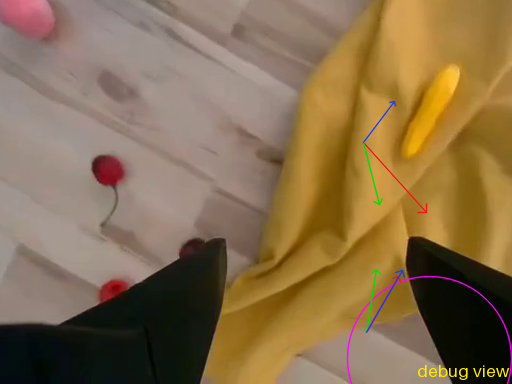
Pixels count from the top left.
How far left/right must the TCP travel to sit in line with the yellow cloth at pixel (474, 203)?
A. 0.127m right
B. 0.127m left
A.
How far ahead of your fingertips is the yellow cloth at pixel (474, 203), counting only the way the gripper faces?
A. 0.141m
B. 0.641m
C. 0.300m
A.
